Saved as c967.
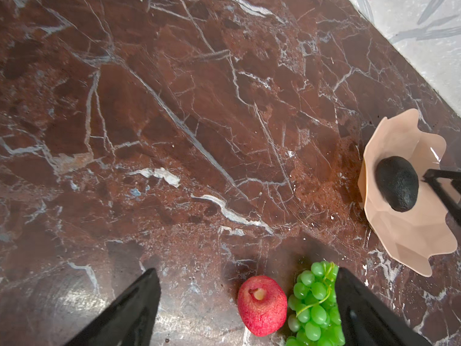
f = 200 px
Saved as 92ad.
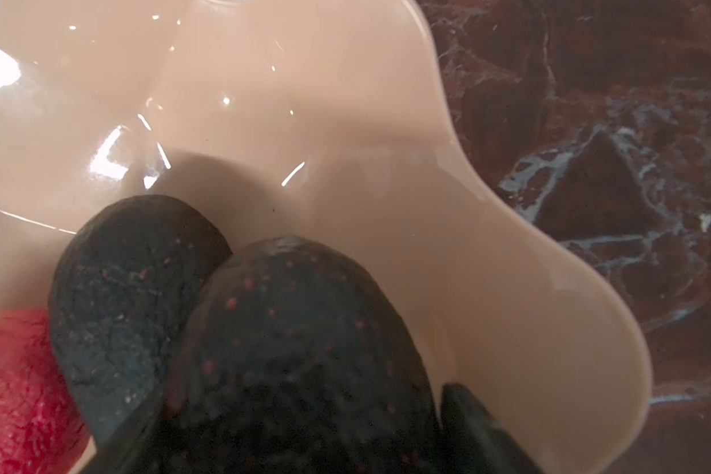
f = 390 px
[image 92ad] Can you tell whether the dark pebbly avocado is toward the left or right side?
left

